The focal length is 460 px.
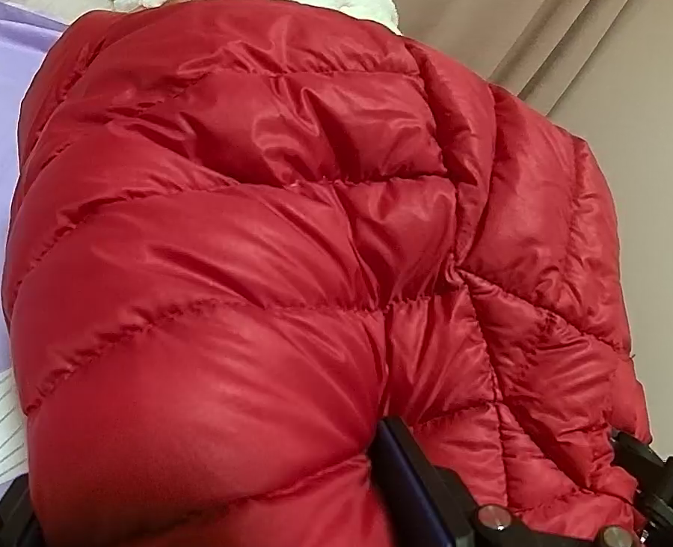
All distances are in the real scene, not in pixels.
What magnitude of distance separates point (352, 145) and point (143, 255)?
0.201ft

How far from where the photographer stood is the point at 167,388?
7.2 centimetres

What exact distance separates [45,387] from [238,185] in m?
0.061

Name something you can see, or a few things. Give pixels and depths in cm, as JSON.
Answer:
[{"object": "red puffer jacket", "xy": [277, 237], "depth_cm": 9.7}]

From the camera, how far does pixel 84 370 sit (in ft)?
0.243

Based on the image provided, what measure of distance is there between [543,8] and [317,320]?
181.6 centimetres

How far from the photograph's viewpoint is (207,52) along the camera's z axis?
0.107m

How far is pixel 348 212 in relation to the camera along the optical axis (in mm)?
116

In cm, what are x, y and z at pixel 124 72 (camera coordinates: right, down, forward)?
(-5.4, -5.6, 10.7)

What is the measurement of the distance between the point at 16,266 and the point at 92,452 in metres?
0.055

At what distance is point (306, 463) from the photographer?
78 millimetres

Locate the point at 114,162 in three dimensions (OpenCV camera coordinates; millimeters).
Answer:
(-50, -27, 95)

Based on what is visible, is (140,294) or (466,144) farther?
(466,144)

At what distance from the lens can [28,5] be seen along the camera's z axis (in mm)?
355

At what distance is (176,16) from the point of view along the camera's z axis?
116mm

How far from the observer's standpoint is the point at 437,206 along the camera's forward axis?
12.5 centimetres

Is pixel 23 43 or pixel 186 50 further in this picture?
pixel 23 43

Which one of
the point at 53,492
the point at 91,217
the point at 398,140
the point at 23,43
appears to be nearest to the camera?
the point at 53,492
